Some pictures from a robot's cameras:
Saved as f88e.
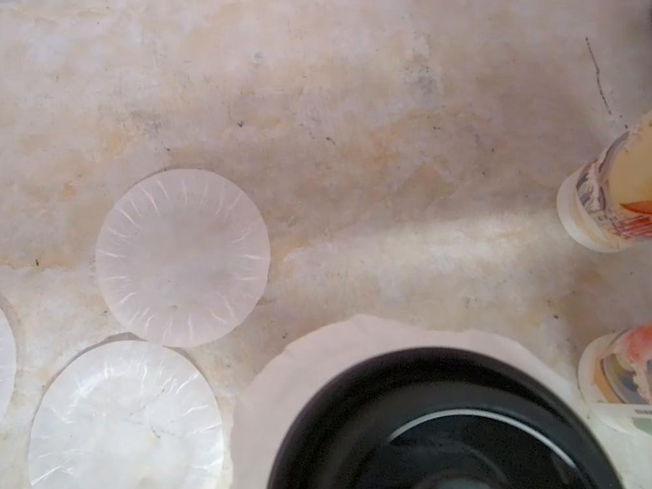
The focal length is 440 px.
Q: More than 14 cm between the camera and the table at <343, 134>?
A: yes
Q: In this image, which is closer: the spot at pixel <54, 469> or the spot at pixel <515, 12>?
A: the spot at pixel <54, 469>
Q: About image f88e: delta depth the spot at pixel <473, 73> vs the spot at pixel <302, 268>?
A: 7.9 cm
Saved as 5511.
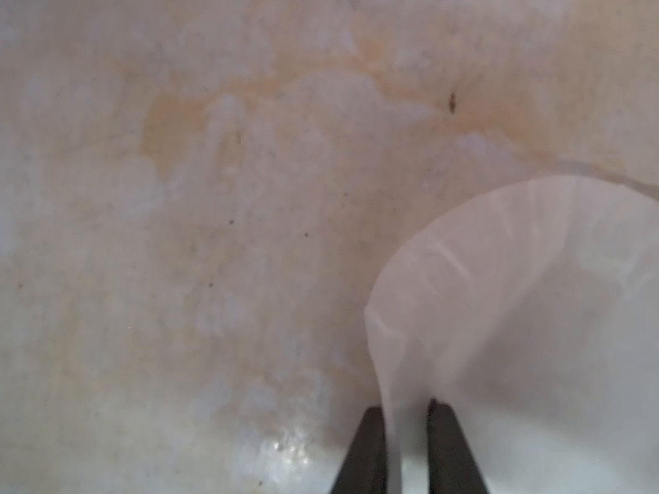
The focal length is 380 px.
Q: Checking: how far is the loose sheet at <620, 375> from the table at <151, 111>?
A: 12.8 cm
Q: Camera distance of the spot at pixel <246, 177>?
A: 9.8 cm
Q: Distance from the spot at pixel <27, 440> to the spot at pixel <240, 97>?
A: 10.2 cm
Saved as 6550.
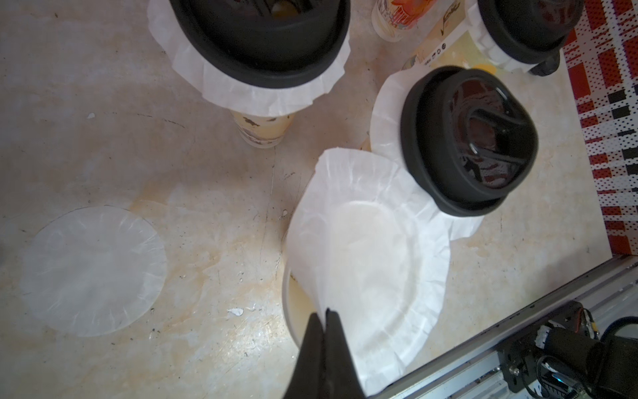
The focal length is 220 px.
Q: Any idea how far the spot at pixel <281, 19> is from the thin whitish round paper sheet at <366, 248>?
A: 10.9 cm
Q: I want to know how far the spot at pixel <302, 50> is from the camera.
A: 10.6 cm
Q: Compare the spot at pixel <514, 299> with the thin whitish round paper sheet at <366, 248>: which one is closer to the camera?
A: the thin whitish round paper sheet at <366, 248>
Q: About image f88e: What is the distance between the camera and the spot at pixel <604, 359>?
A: 31.0 cm
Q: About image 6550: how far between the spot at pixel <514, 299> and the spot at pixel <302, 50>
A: 47.7 cm
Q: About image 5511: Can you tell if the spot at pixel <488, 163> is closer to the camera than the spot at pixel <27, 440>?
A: yes
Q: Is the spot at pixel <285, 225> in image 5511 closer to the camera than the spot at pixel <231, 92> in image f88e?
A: yes
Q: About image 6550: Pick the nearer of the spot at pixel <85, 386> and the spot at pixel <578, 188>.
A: the spot at pixel <85, 386>
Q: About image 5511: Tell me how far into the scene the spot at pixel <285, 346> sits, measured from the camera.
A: 10.3 cm
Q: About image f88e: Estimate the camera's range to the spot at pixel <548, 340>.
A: 32.9 cm
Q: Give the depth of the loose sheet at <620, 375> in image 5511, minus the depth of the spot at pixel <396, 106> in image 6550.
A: -5.1 cm
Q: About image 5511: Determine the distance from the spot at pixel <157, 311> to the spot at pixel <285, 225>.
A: 3.9 cm
